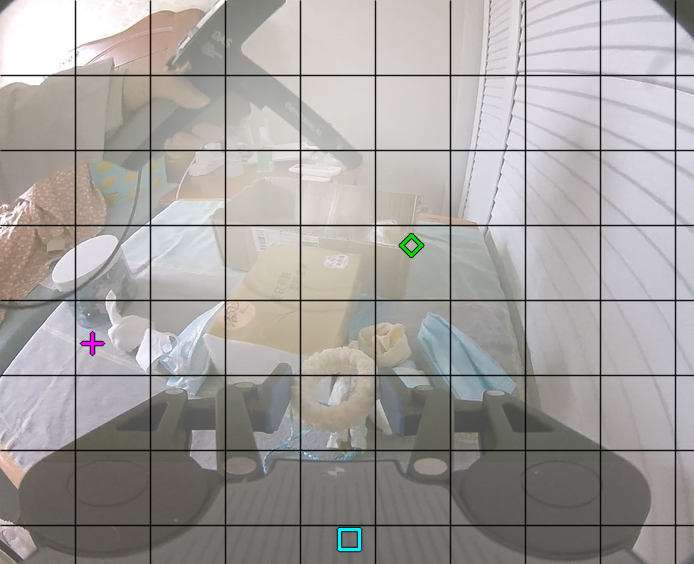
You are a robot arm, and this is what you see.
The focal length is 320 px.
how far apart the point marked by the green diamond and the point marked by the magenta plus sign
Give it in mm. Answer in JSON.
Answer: {"answer_mm": 358}
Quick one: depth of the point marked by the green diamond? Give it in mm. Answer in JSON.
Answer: {"answer_mm": 301}
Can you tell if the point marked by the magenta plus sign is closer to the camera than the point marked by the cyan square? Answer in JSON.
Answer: {"answer": false}
